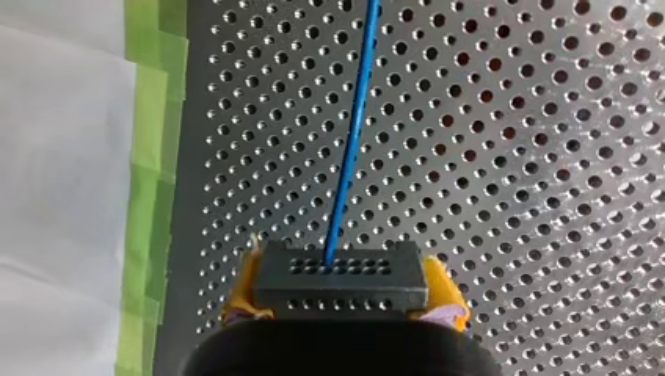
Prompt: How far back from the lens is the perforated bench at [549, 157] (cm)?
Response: Roughly 31.4 centimetres.

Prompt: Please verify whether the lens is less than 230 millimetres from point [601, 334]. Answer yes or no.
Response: No.

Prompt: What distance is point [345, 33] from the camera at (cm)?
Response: Roughly 31.7 centimetres.

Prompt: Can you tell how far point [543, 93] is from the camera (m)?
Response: Roughly 0.299 metres.

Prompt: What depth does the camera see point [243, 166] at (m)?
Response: Roughly 0.365 metres.

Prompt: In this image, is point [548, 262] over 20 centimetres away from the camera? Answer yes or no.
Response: Yes.

